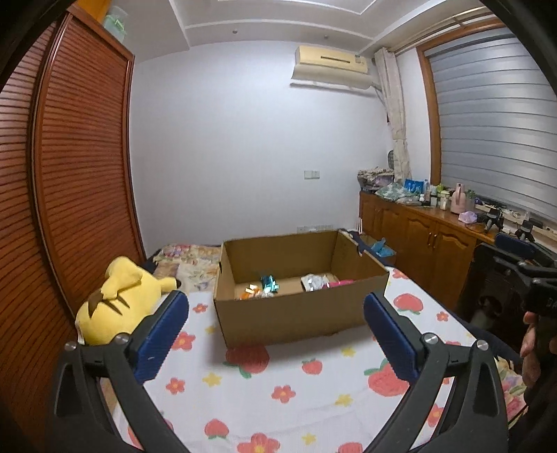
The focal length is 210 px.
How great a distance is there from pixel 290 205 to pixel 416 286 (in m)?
1.838

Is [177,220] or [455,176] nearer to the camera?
[455,176]

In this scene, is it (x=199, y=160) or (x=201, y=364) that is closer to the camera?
(x=201, y=364)

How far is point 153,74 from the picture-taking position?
1.538 meters

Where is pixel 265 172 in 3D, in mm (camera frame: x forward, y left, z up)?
(2088, 111, 589)

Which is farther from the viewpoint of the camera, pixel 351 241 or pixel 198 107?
pixel 198 107

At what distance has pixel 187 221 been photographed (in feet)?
6.911

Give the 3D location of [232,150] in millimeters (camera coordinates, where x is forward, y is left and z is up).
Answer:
(1962, 436, 795)

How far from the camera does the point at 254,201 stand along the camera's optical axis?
2.166 meters

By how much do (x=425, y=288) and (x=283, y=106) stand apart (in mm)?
2114

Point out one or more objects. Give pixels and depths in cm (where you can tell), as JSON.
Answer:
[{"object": "bed cover", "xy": [279, 390], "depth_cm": 25.7}, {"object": "slatted wardrobe", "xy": [70, 195]}, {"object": "pink packet", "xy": [339, 283]}]

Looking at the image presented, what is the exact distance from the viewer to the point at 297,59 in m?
1.663

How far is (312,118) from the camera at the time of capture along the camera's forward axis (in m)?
1.982

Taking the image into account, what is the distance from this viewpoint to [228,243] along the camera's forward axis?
20.10 inches

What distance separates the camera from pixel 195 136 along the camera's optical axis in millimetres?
1856

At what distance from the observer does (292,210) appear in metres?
2.262

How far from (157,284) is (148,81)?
2.192 metres

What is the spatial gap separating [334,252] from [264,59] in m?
2.179
